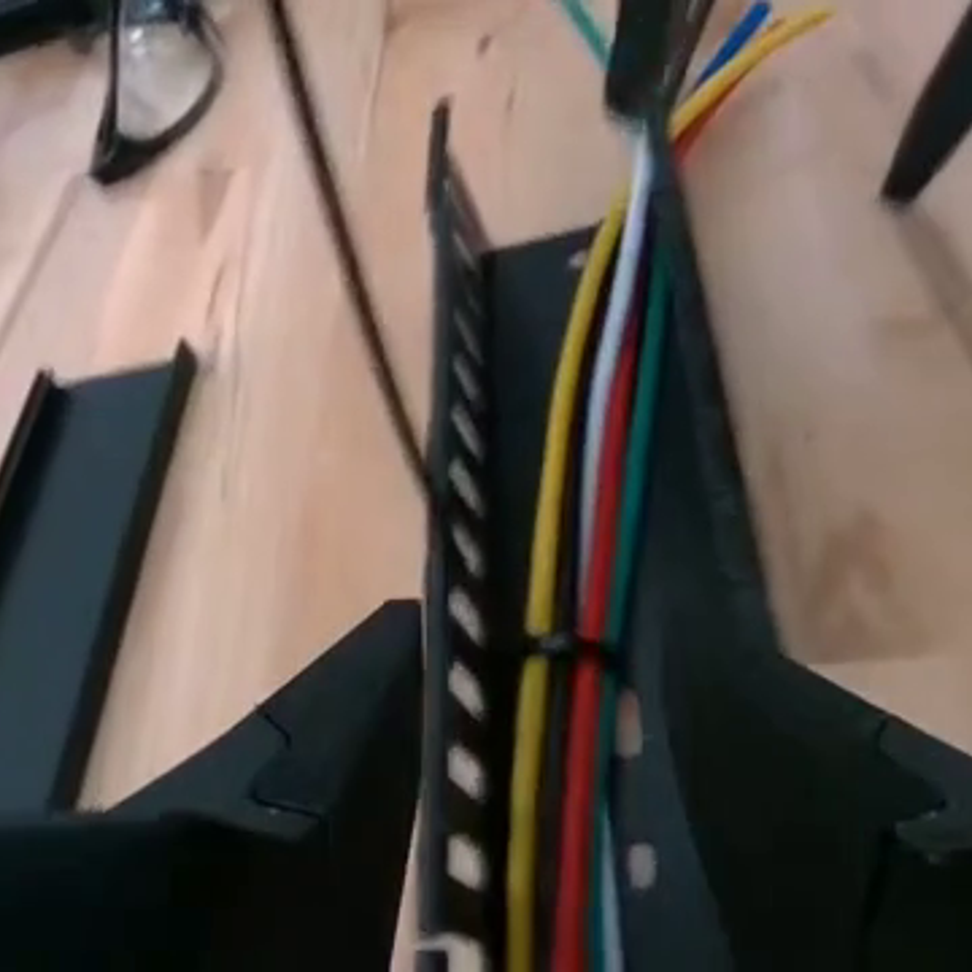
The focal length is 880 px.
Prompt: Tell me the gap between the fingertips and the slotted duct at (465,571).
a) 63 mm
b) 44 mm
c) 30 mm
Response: a

